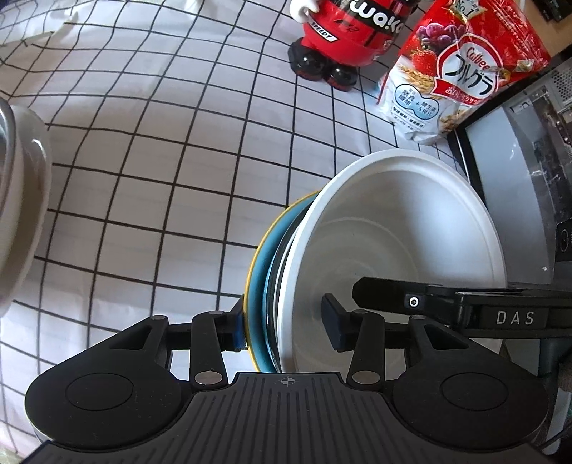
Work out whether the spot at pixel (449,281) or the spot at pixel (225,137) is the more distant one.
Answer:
the spot at pixel (225,137)
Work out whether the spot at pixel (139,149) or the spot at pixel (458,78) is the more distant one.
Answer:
the spot at pixel (458,78)
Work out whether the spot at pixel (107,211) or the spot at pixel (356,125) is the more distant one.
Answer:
the spot at pixel (356,125)
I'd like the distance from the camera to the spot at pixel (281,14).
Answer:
about 9.7 inches
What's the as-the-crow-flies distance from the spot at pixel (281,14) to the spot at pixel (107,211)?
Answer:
about 11.7 inches
